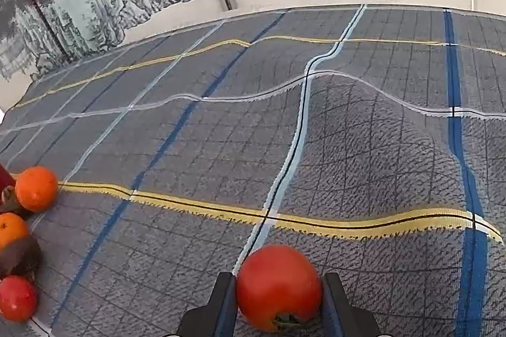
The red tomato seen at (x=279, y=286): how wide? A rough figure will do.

About 1 inch, judging by the image.

